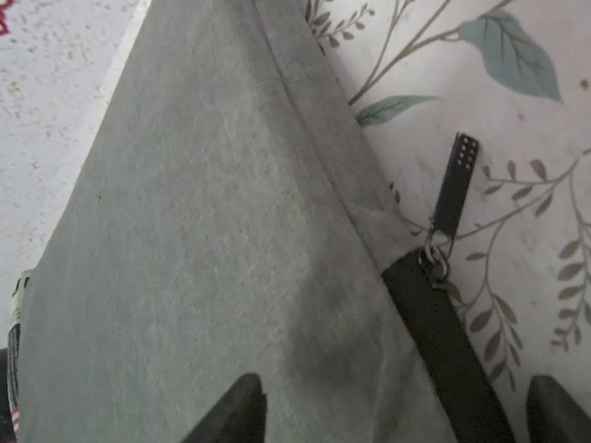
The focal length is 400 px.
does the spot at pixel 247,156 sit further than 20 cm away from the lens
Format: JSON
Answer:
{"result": false}
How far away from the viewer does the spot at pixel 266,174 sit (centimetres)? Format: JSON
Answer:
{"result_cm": 13.1}
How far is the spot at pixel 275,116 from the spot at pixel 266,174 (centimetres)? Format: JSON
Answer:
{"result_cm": 1.8}
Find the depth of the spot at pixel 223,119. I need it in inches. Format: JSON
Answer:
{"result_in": 6.1}
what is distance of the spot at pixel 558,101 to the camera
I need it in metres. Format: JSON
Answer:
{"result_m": 0.088}
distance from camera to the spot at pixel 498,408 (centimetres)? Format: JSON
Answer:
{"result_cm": 9.3}
